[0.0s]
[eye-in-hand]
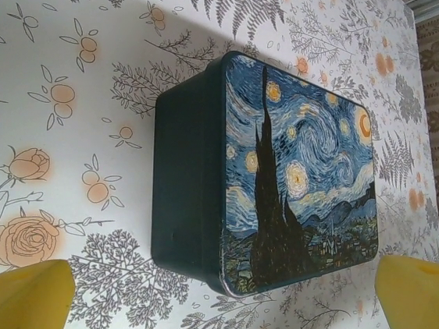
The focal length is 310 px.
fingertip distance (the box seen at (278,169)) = 9.4 cm
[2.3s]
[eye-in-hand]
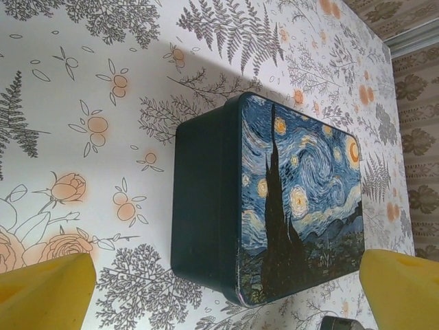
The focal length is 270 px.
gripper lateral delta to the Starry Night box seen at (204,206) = Left: 1.3 cm
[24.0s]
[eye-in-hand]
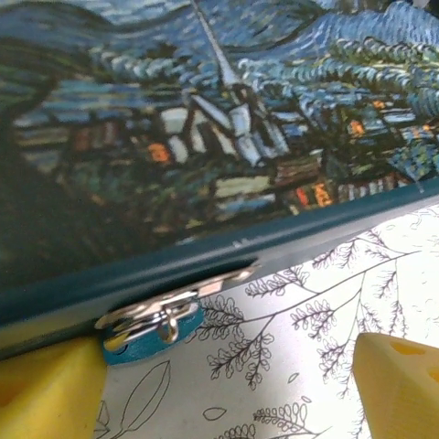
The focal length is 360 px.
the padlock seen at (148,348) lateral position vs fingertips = Left: 2.1 cm
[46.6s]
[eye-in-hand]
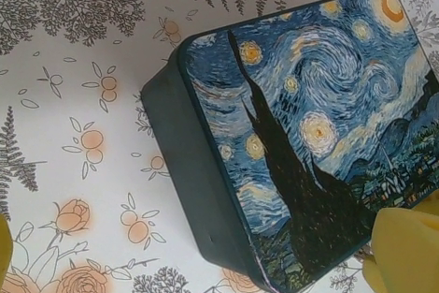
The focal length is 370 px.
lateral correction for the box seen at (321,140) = Right
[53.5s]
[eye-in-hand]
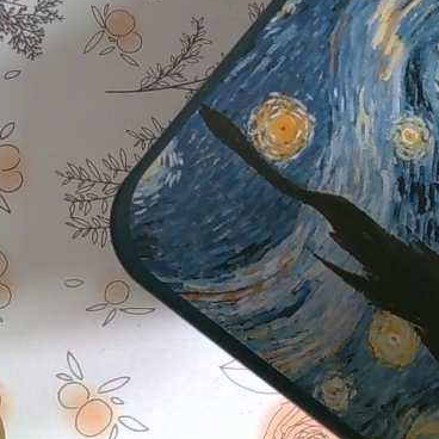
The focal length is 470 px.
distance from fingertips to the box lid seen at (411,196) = 5.7 cm
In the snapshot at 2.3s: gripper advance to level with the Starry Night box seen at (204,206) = 7.5 cm
